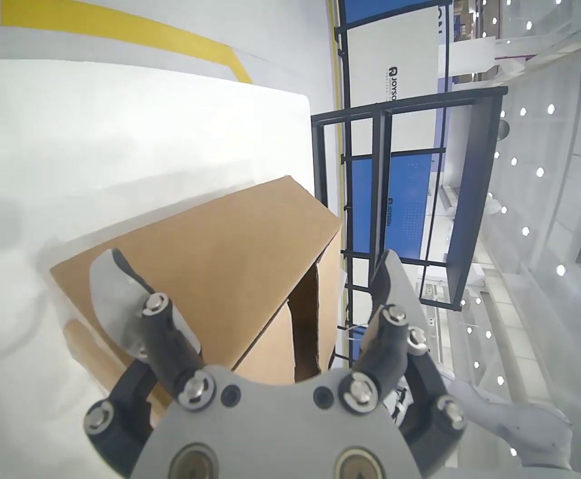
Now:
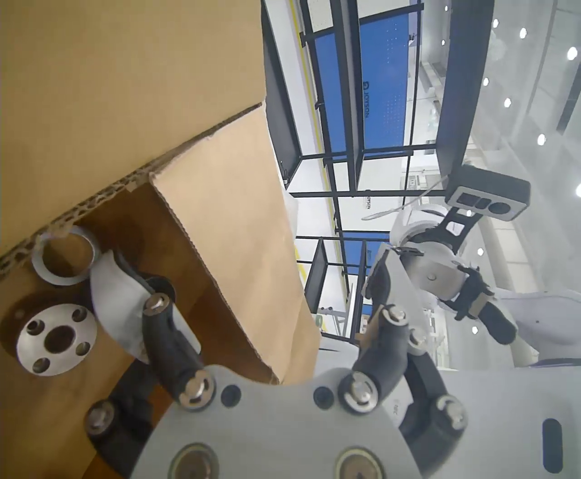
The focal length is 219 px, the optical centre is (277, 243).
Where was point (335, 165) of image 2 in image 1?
[354, 259]
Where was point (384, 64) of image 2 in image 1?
[408, 187]
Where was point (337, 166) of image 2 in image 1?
[357, 261]
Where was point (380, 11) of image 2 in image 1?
[409, 149]
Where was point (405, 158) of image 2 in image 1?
[421, 267]
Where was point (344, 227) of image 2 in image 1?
[354, 321]
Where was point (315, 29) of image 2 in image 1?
[353, 154]
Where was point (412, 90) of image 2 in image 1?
[431, 206]
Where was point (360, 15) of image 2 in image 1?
[392, 150]
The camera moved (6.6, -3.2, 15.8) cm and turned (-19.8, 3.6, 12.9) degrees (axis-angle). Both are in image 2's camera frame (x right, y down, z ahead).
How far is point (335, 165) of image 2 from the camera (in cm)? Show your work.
In image 1: (354, 259)
Lens distortion: small
Without the rotation = (354, 259) rotated by (19.8, -3.6, -12.9) degrees = (335, 166)
Disparity in y = 166 - 165 = 1 px, too small to triangulate
Estimated depth ≈ 319.2 cm
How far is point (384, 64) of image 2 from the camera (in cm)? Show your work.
In image 1: (408, 187)
Lens distortion: too large to triangulate
Estimated depth ≈ 208.4 cm
